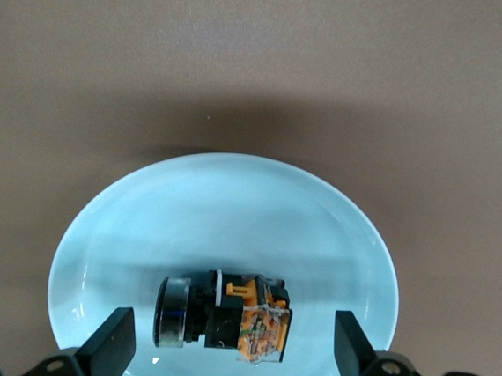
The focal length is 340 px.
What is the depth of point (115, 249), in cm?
18.1
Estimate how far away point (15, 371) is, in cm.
21.0
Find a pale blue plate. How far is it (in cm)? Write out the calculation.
Location: (232, 212)
Opposite edges: (49, 278), (395, 278)
Size in pixels = 395 - 49 = 346 px
Actual size ~ 17.4 cm
Distance = focal length * actual size / size in pixels = 340 * 17.4 / 346 = 17.1 cm
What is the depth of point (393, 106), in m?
0.17
